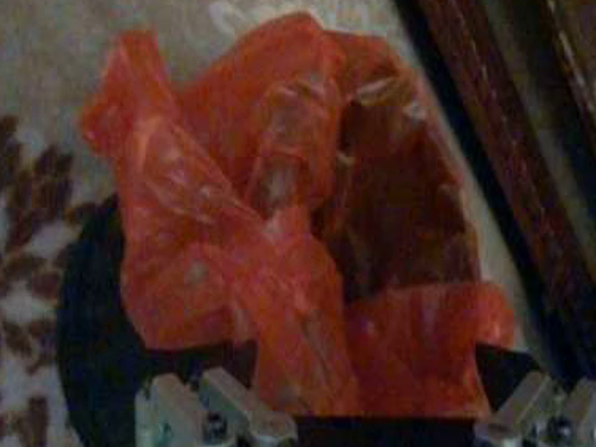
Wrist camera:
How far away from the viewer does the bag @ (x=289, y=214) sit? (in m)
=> 0.273 metres.
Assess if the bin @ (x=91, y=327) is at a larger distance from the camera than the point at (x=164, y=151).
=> Yes.
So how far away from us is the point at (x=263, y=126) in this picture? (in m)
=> 0.302 metres.
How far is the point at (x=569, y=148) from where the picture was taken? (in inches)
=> 33.7 inches.
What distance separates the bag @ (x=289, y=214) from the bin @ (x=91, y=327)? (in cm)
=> 23.7 centimetres.
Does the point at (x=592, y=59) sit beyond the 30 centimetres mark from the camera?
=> Yes.
